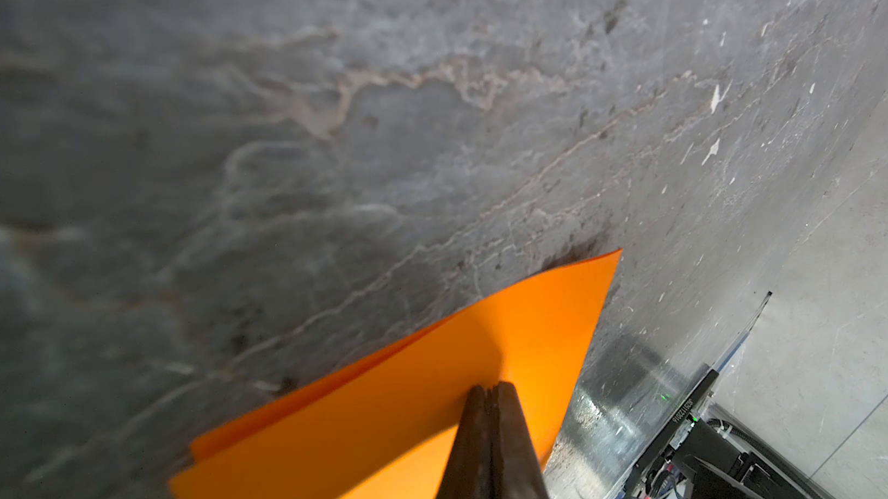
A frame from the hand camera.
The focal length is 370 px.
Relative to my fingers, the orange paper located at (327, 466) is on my left.
